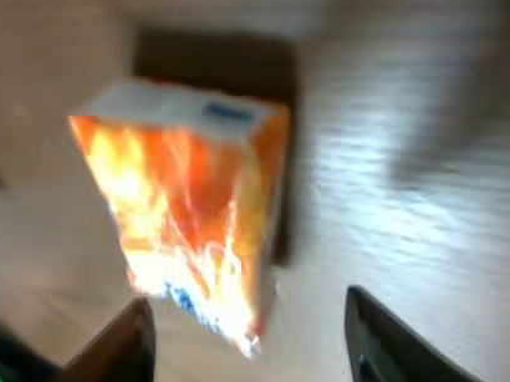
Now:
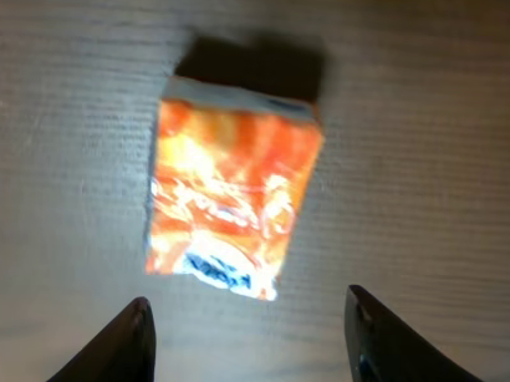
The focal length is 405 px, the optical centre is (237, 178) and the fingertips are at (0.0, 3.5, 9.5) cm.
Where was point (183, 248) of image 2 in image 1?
[154, 270]
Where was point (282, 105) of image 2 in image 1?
[221, 112]
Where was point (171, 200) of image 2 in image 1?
[128, 221]
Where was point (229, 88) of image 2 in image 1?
[170, 91]
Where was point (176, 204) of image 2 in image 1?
[132, 226]
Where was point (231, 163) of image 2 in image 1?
[150, 192]
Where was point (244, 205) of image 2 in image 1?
[182, 240]
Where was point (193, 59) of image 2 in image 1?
[142, 54]
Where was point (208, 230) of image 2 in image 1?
[165, 260]
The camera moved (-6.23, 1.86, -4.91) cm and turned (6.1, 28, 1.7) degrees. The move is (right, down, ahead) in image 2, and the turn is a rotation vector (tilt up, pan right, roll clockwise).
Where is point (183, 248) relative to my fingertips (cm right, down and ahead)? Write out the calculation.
Match in image 1: (154, 270)
Lens distortion: small
Without the rotation = (154, 270) rotated by (-6.1, -28, -1.7) degrees = (-102, 357)
Shift in x = -102 - 183 = -285 px
Pixels from centre = -102 - 237 = -339 px
Depth = (focal length * move right - pixels from centre * move ahead) / shift = (405 * (-6.23) - (-339) * (-4.91)) / (-285) = (-2523.15 - 1664.49) / (-285) = -4187.64 / (-285) = 14.7 cm
Right of the camera = (x - centre x) * depth / focal length = (183 - 237) * 14.7 / 405 = -2.0 cm
Down from the camera = (y - centre y) * depth / focal length = (248 - 178) * 14.7 / 405 = 2.5 cm
Offset = (right, down, depth) - fingertips = (-2.0, 2.5, 14.7) - (0.0, 3.5, 9.5) = (-2.0, -1.0, 5.2) cm
Between the fingers? no
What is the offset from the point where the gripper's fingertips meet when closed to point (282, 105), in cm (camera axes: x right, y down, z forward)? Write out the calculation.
Match in image 1: (221, 112)
Lens distortion: small
Without the rotation = (221, 112) rotated by (-6.1, -28, -1.7) degrees = (1, 154)
Shift in x = 1 - 282 = -281 px
Pixels from centre = 1 - 237 = -236 px
Depth = (focal length * move right - pixels from centre * move ahead) / shift = (405 * (-6.23) - (-236) * (-4.91)) / (-281) = (-2523.15 - 1158.76) / (-281) = -3681.91 / (-281) = 13.1 cm
Right of the camera = (x - centre x) * depth / focal length = (282 - 237) * 13.1 / 405 = 1.5 cm
Down from the camera = (y - centre y) * depth / focal length = (105 - 178) * 13.1 / 405 = -2.4 cm
Offset = (right, down, depth) - fingertips = (1.5, -2.4, 13.1) - (0.0, 3.5, 9.5) = (1.5, -5.9, 3.6) cm
Between the fingers? no
